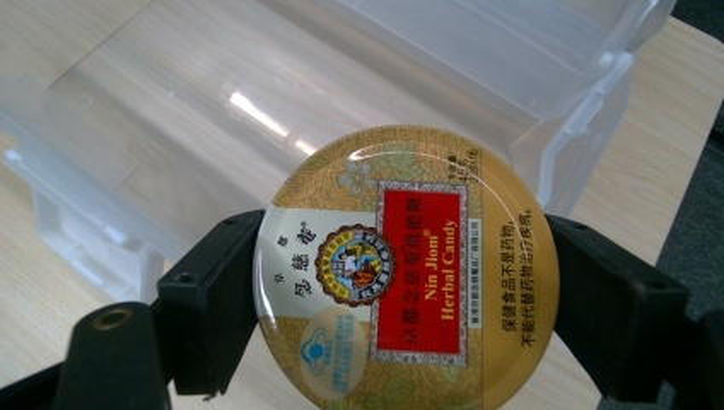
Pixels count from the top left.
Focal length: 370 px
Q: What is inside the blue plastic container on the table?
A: The container is clear, not blue, and looks empty.
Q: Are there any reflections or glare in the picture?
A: Yes, bright light reflects off the clear plastic and the shiny rim of the tin.
Q: Tell me the depth offset from the Nin Jiom herbal candy tin at pixel (407, 267) to the spot at (620, 224). Give it in cm. Digits only.
A: 17.5
Q: Camera-to-spot at (408, 224) range? Give it in cm. Digits only.
A: 8.0
Q: Estimate the extra distance from the camera to the spot at (217, 96) compared with the spot at (120, 284). Give it in cm. Digits only.
A: 9.5
Q: Tell me the distance from the viewpoint to the spot at (263, 79). Give it in cm. Digits only.
A: 27.5
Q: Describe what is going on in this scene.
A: A black gripper is holding a round, gold-coloured Nin Jiom Herbal Candy tin with a red label. Behind it, a clear plastic container sits on a light wood-look surface. Some dark grey flooring shows at the right edge.
